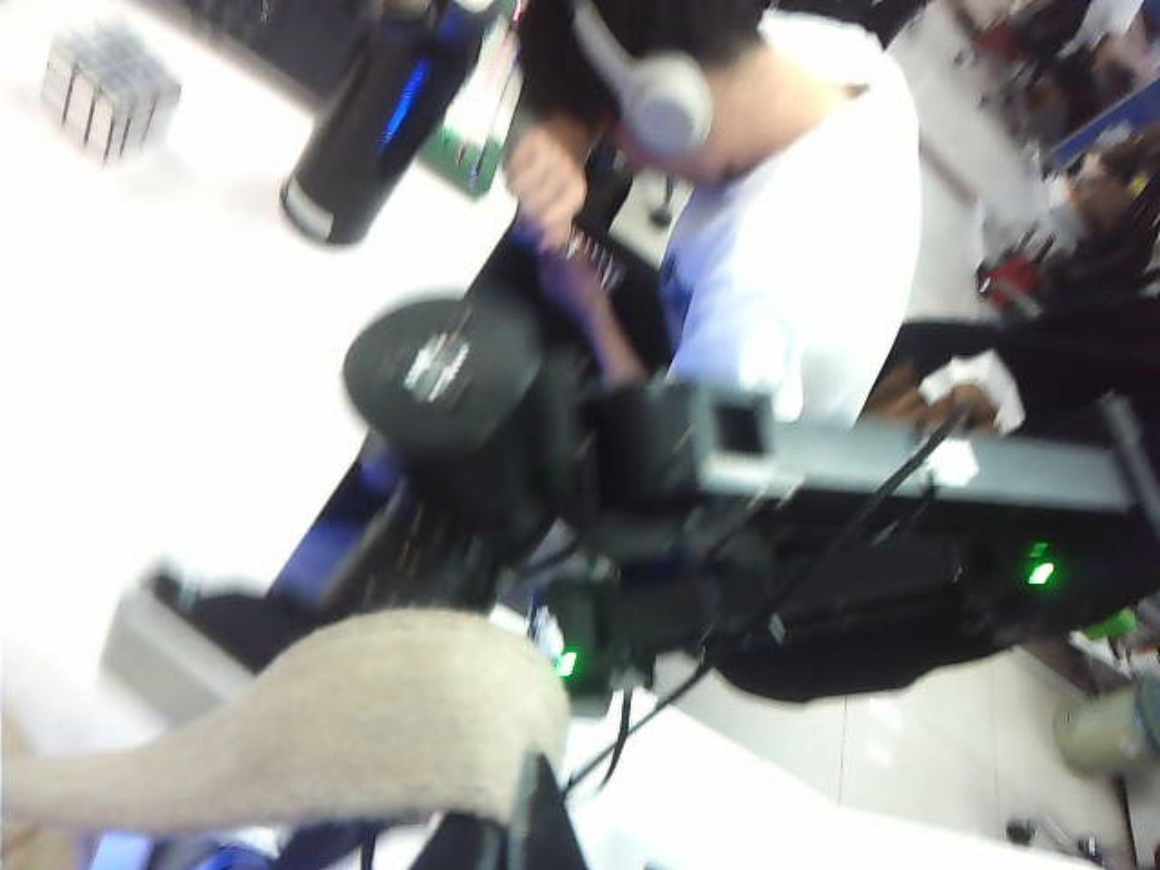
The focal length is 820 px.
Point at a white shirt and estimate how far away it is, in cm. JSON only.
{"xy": [787, 272], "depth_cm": 80.0}
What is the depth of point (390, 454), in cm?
25.7
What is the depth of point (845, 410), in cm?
101.9
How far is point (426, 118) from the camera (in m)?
0.600
